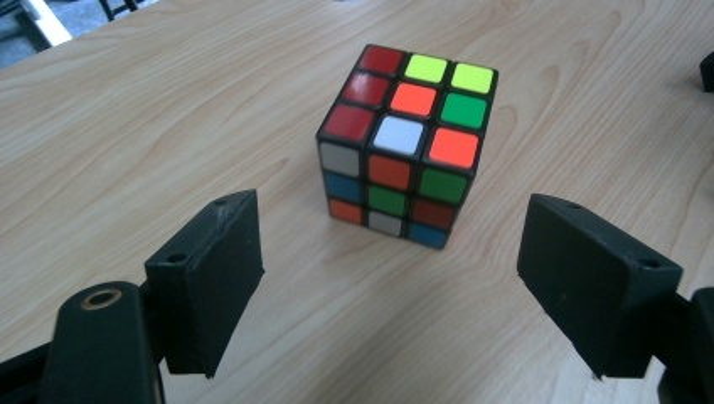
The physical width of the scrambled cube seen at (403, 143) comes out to 5.5 centimeters.
